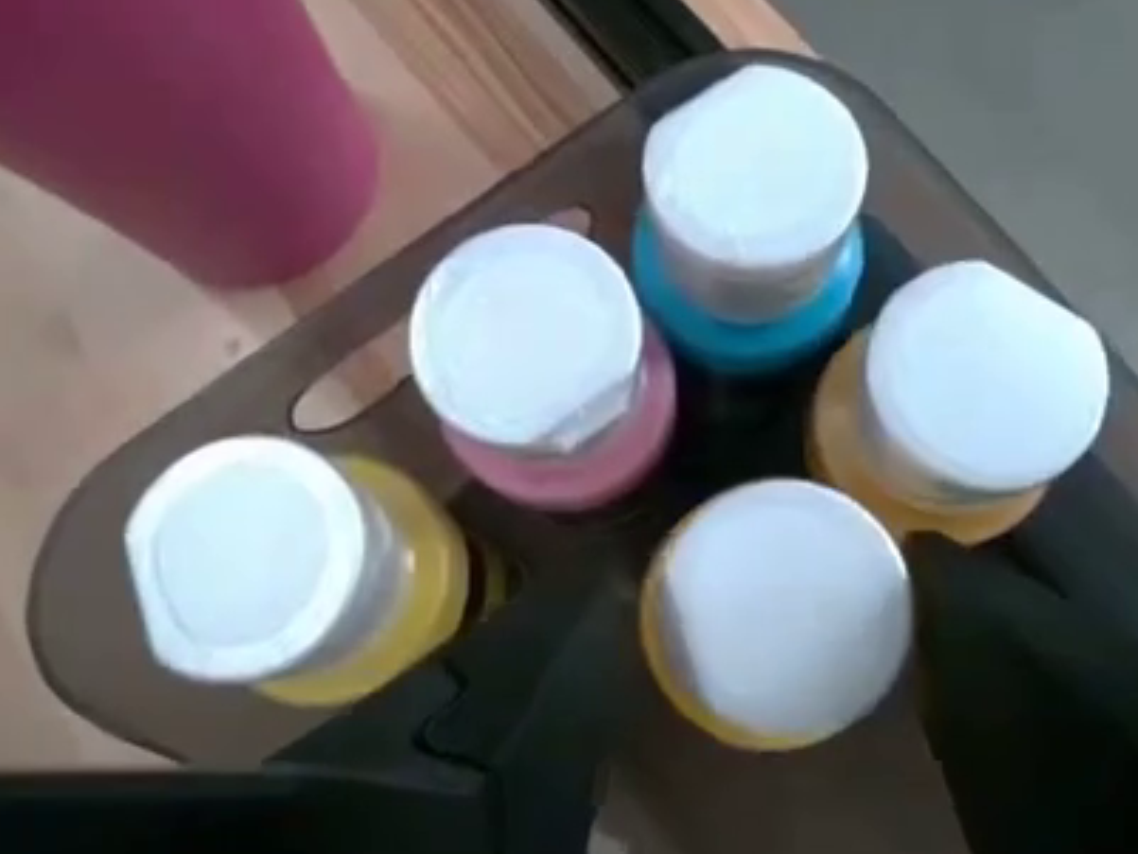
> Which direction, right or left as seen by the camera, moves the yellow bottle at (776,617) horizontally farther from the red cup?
Right
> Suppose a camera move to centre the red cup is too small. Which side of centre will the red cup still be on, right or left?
Left
